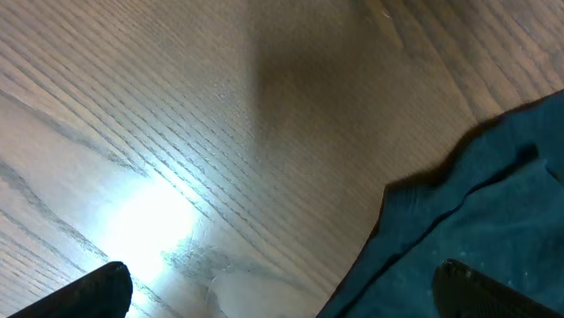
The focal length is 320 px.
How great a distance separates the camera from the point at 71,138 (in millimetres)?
217

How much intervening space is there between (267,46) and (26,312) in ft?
0.63

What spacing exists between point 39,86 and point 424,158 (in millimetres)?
272

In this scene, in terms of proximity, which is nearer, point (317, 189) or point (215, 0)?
point (215, 0)

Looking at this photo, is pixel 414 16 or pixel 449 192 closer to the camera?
pixel 414 16

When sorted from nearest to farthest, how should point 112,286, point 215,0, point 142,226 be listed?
point 112,286 < point 215,0 < point 142,226

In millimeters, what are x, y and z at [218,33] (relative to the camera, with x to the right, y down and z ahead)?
(-42, -83, 214)

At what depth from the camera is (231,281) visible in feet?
0.80

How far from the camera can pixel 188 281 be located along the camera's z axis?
0.793 feet

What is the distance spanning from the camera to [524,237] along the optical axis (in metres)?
0.26

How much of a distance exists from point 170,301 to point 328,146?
16.7 centimetres

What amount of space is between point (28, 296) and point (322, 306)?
0.22m

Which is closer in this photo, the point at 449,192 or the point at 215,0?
the point at 215,0

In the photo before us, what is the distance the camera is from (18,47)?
8.04 inches

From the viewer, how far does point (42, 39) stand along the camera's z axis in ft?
0.67

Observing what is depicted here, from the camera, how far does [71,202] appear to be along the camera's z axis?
224 mm

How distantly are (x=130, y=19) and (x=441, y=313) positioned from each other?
0.748 ft

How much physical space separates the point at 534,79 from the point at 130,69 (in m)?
0.29

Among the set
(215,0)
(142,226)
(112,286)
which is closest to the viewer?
(112,286)

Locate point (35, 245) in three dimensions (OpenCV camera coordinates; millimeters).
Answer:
(-175, 62, 227)

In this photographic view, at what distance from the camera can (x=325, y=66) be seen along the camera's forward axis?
0.22 m

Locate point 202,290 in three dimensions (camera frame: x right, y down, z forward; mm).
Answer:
(-61, 100, 244)

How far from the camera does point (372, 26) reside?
0.22 m
